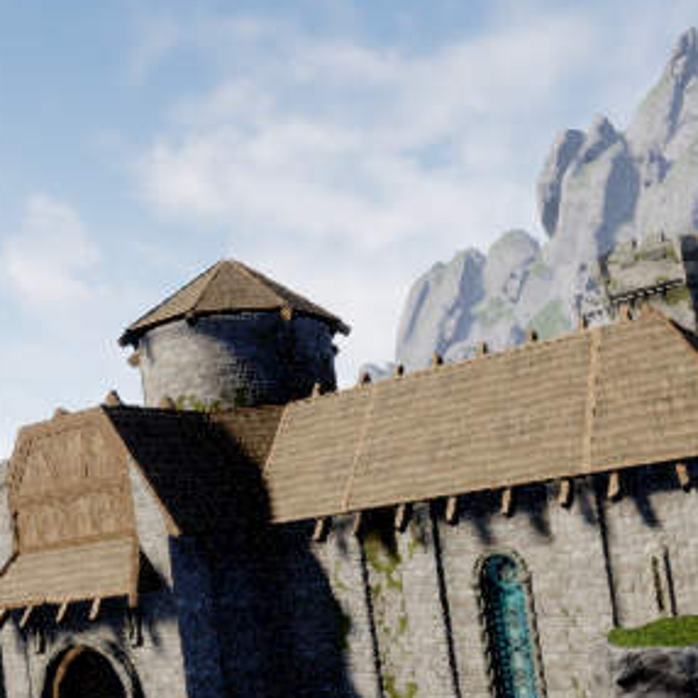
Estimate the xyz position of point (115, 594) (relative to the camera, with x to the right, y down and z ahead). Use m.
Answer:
(-4.85, 5.30, 17.31)

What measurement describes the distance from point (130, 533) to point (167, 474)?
4.96 feet

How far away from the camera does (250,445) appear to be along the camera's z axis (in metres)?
21.3

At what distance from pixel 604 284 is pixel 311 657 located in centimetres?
4558

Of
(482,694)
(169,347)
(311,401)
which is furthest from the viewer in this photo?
(169,347)

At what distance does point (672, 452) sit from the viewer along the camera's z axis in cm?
1359

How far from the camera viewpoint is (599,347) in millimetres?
16423

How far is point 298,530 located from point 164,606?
3543mm

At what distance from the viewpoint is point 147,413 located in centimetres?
2024

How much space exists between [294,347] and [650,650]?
14.8 metres

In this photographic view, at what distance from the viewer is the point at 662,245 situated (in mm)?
54902

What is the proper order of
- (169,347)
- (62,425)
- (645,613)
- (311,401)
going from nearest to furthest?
1. (645,613)
2. (62,425)
3. (311,401)
4. (169,347)

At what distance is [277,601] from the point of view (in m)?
19.6

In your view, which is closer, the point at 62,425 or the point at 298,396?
the point at 62,425

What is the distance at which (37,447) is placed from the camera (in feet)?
67.9

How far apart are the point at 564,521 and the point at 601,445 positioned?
5.68ft

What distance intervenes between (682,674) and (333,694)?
10.1m

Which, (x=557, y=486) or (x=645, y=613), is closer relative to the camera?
(x=645, y=613)

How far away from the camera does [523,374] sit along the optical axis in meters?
17.4

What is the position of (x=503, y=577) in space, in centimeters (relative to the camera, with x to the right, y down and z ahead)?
(333, 496, 1620)

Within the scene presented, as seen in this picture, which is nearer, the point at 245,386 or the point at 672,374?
the point at 672,374

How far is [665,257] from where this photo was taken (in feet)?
181

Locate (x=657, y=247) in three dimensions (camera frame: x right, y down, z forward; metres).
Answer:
(22.30, -7.35, 55.10)
